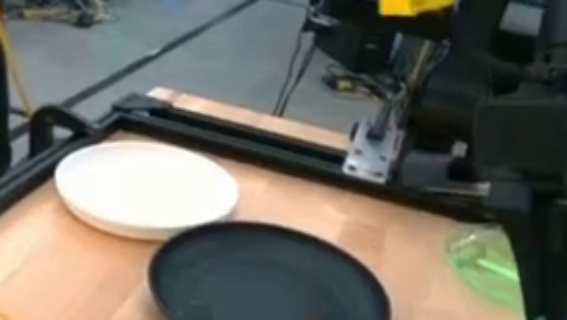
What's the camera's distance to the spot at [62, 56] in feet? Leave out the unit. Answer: 12.4
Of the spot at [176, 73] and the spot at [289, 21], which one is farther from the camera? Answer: spot at [289, 21]
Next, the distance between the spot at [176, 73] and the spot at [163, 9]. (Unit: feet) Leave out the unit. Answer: 4.7
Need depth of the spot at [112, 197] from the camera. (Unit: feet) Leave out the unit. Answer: 2.1
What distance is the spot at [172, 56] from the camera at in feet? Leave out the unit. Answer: 13.5
